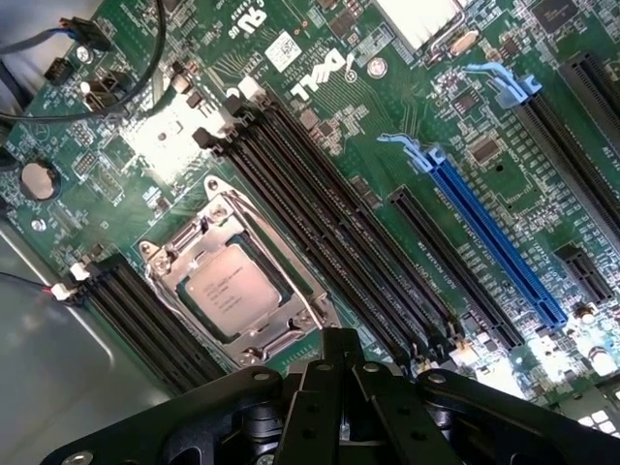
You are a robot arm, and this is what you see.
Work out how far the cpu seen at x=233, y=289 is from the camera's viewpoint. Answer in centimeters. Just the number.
19.7

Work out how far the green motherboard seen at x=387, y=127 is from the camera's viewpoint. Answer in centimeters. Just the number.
16.7

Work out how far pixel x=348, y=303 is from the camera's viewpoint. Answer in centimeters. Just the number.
18.9

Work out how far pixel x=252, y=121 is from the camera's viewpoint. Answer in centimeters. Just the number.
17.2

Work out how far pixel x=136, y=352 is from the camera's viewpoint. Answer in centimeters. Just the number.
23.0

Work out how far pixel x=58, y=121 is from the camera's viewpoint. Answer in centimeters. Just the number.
18.8

